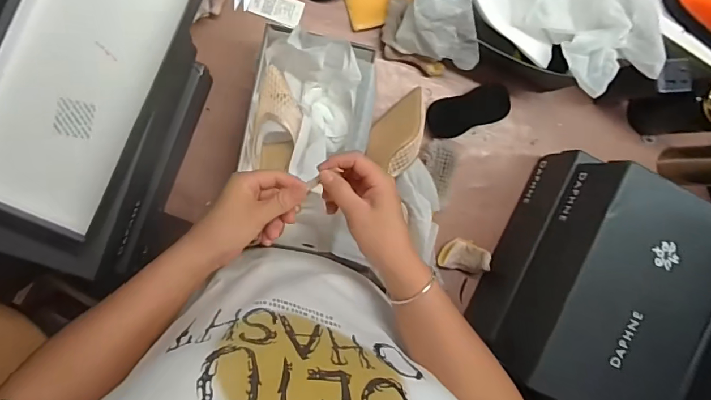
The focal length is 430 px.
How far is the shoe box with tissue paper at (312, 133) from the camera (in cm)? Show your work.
Endpoints: (325, 36), (283, 244)
Real span ≈ 30.4 cm
Apparent span = sqrt((325 - 283)^2 + (244 - 36)^2) = 212 px
Depth = focal length * real span / apparent span = 430 * 30.4 / 212 = 61.7 cm
